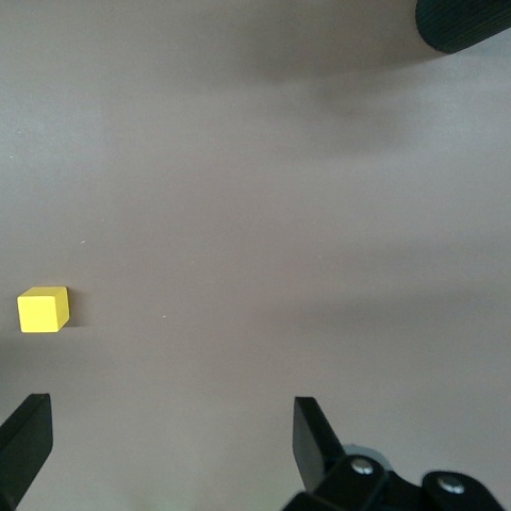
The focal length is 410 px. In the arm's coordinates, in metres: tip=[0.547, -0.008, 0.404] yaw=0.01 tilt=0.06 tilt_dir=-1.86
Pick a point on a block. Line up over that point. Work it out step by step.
Block: at (43, 310)
Going straight down, the gripper lands at: (197, 251)
Error right in the picture ≈ -0.199 m
Error up in the picture ≈ -0.067 m
Picture right, in the arm's axes = (cos(yaw), sin(yaw)) = (cos(0.01), sin(0.01)) = (1.000, 0.010)
Picture up, in the arm's axes = (-sin(yaw), cos(yaw)) = (-0.010, 1.000)
Move = error right × picture right + error up × picture up = -0.199 × (1.000, 0.010) + (-0.067) × (-0.010, 1.000) = (-0.198, -0.069) m
New position = tip + move = (0.547, -0.008) + (-0.198, -0.069) = (0.349, -0.077) m
Length of the move = √((-0.198)² + (-0.069)²) = 0.210 m
Lined up to begin with (within 0.02 m)? 0.210 ≥ 0.02, so no
